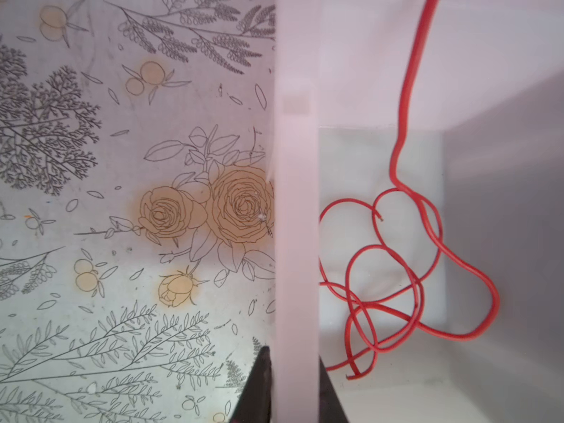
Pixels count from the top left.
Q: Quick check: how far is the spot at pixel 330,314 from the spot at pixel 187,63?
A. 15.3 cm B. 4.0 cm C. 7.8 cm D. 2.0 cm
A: A. 15.3 cm
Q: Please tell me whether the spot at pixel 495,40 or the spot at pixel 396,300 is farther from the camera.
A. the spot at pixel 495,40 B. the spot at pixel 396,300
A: B. the spot at pixel 396,300
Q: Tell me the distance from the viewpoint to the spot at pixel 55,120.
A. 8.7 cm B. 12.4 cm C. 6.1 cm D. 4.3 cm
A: B. 12.4 cm
